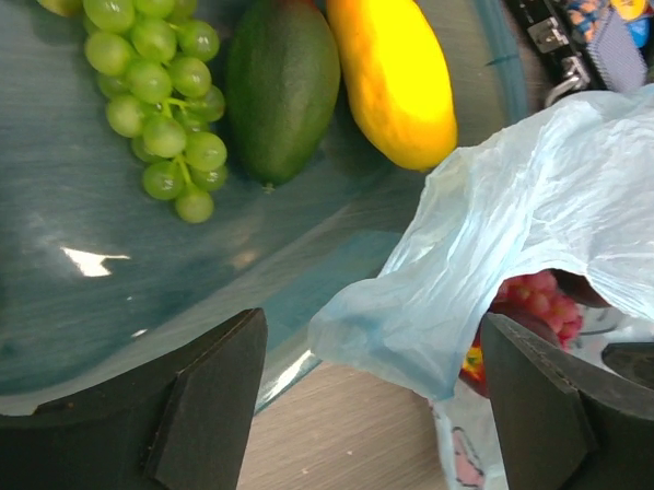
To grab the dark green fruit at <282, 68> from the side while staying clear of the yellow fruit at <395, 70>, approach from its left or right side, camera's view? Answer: left
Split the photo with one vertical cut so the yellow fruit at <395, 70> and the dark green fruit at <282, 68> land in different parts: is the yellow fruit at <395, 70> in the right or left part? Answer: right
